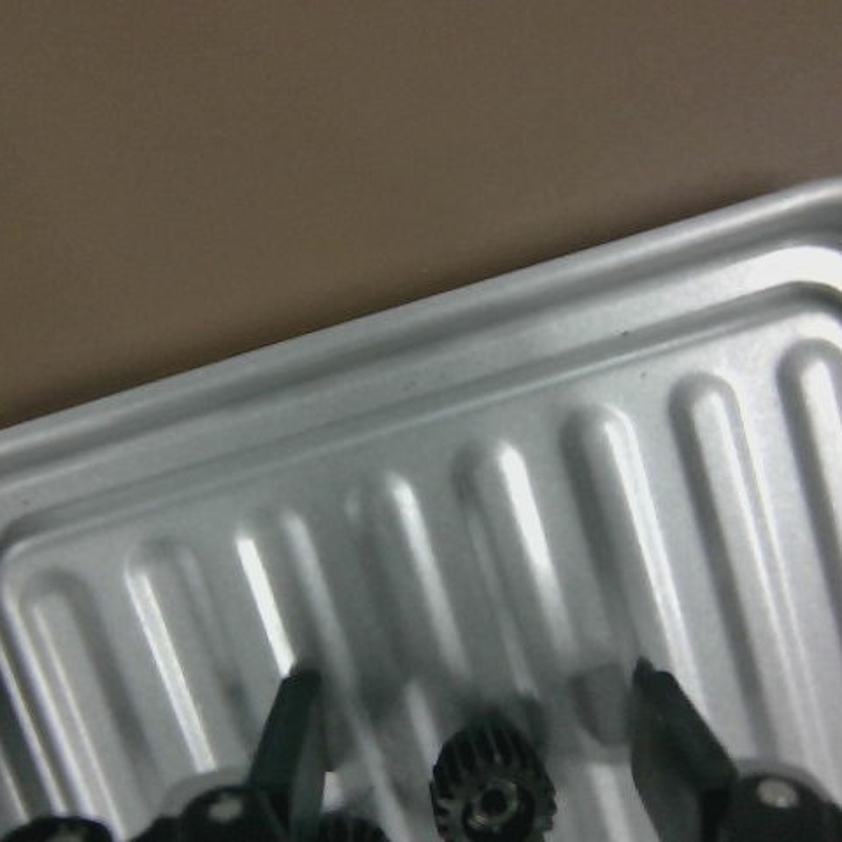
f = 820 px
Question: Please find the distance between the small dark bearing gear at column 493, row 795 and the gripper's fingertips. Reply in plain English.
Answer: Straight-line range from the fingertips to the small dark bearing gear at column 493, row 795: 17 millimeters.

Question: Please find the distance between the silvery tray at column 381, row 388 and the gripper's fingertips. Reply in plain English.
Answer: Straight-line range from the fingertips to the silvery tray at column 381, row 388: 68 millimeters.

